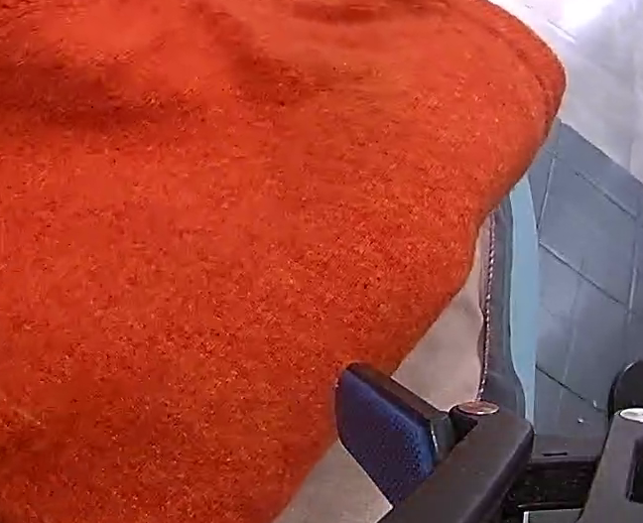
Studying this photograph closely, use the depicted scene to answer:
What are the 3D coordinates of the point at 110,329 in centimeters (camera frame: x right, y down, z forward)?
(-5.9, 2.0, 20.2)

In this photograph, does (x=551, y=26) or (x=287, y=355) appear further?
(x=551, y=26)

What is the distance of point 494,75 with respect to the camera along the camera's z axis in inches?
10.74

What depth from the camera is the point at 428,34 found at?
0.914 ft

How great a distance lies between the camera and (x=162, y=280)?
212 mm

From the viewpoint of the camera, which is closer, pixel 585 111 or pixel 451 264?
pixel 451 264

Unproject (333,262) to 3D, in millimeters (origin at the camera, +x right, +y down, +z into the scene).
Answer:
(4, 0, 215)

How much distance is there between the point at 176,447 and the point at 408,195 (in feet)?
0.335

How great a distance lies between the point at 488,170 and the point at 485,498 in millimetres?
184

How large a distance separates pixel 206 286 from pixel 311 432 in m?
0.051

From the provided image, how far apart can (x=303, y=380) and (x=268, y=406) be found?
0.012 meters

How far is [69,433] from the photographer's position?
7.52 inches

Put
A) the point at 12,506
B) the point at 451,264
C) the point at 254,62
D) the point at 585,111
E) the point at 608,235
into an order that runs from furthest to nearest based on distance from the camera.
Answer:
the point at 585,111 → the point at 608,235 → the point at 254,62 → the point at 451,264 → the point at 12,506

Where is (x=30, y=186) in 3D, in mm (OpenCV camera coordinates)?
(-93, -24, 224)

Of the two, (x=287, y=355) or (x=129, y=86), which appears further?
(x=129, y=86)

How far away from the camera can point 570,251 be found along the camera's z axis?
158.0 cm

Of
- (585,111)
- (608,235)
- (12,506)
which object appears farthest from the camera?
(585,111)

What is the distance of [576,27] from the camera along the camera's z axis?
225.6cm

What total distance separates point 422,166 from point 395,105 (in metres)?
0.027

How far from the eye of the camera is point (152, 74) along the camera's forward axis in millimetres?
253

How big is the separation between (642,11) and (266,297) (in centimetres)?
284.0

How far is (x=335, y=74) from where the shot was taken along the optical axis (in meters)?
0.259

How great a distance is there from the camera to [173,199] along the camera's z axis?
23.0 centimetres
